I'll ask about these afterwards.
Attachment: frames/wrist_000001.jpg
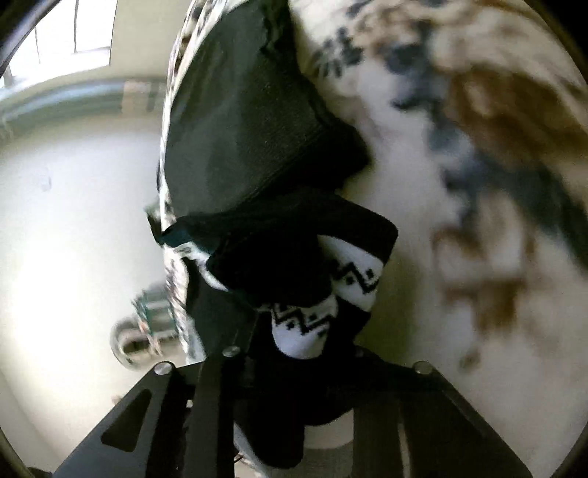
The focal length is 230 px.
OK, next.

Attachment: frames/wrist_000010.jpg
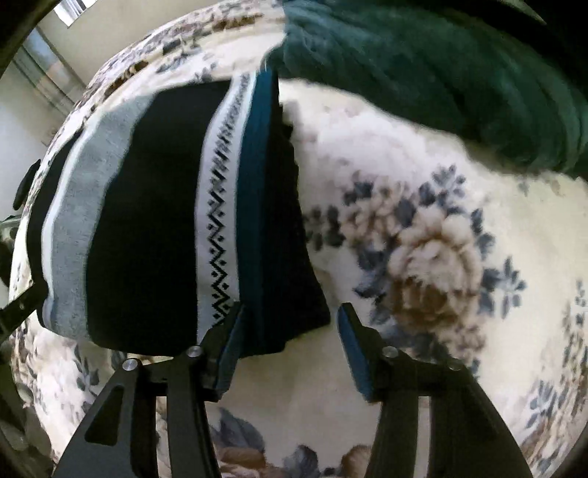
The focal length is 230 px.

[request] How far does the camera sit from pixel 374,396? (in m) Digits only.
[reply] 0.061
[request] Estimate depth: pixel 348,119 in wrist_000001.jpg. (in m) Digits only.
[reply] 0.112
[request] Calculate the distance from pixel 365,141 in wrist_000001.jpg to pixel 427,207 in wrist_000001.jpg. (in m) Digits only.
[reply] 0.048
